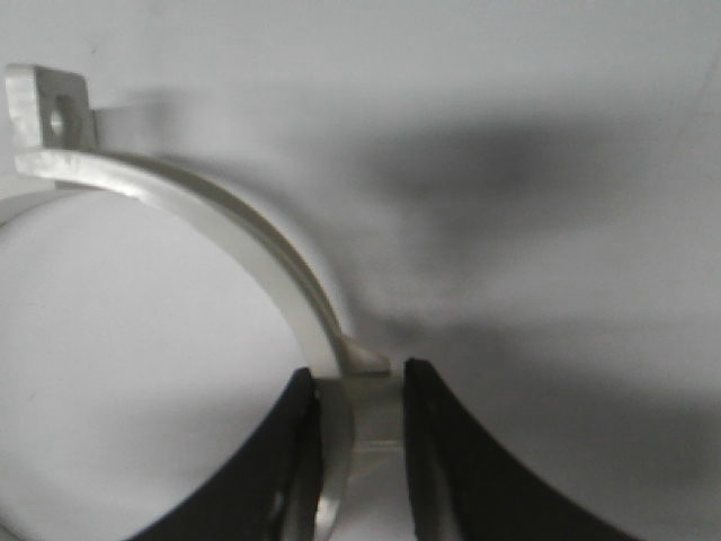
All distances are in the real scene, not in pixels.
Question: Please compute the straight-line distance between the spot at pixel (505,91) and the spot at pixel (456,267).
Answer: 4.6 centimeters

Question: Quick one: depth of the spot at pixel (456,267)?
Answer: 14.5 centimeters

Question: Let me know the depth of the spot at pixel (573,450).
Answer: 14.8 centimeters

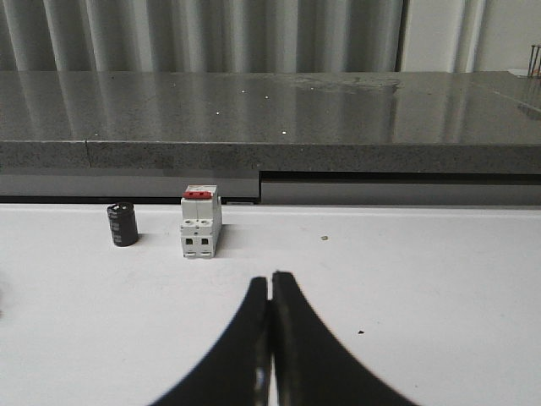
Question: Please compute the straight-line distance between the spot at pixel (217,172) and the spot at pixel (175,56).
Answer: 63.9 centimeters

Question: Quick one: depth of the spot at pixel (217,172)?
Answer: 58.2 centimeters

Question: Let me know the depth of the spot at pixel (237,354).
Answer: 7.5 centimeters

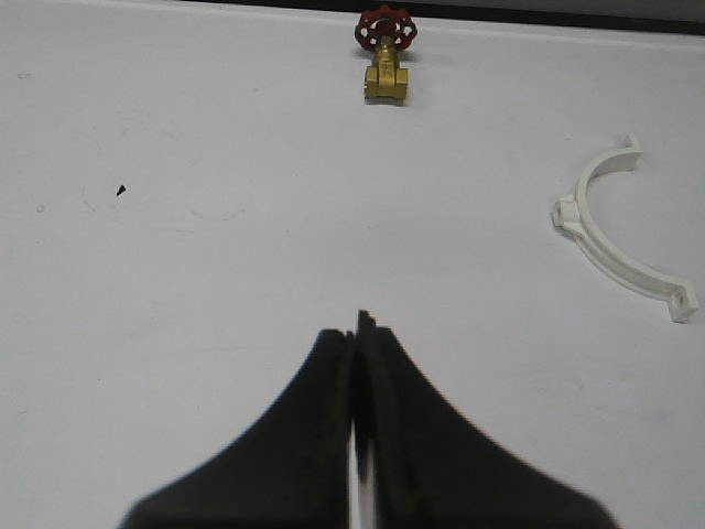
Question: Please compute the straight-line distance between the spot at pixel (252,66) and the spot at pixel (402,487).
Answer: 44.7 centimeters

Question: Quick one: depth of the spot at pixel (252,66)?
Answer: 46.4 centimeters

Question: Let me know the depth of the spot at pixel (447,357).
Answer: 32.5 centimeters

